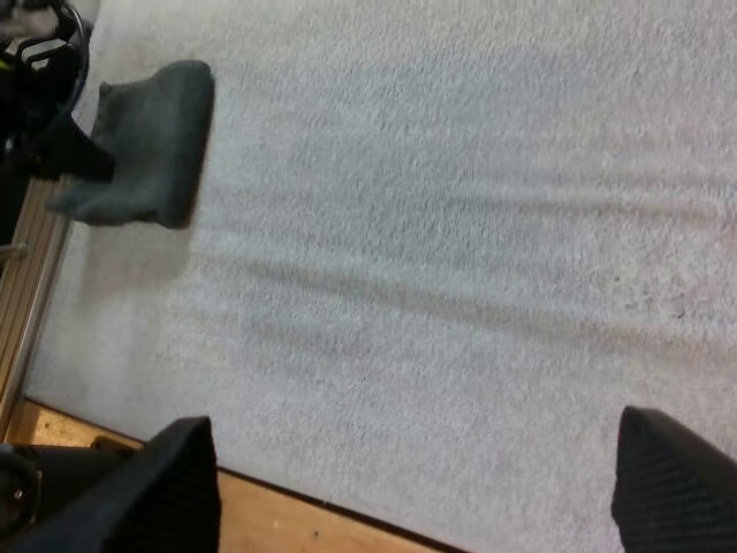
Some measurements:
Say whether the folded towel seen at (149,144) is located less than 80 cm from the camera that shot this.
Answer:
yep
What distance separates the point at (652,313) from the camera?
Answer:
approx. 39.1 cm
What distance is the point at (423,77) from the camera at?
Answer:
approx. 50.7 cm
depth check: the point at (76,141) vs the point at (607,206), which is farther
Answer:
the point at (76,141)
